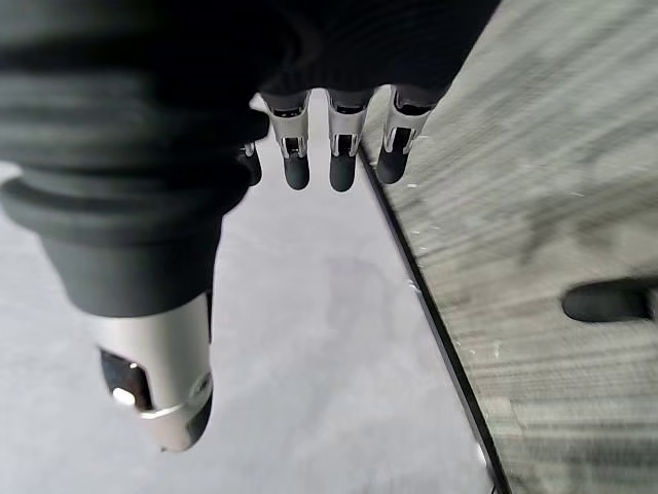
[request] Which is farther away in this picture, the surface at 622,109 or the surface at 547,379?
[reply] the surface at 547,379
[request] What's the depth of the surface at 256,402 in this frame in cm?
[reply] 37.8 cm
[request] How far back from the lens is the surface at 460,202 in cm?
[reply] 64.7 cm
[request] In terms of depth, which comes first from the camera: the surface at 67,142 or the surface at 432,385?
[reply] the surface at 67,142
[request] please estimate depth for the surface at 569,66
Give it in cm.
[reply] 51.0 cm
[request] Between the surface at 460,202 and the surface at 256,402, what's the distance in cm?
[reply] 52.9 cm
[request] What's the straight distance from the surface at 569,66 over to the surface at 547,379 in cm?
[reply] 53.3 cm
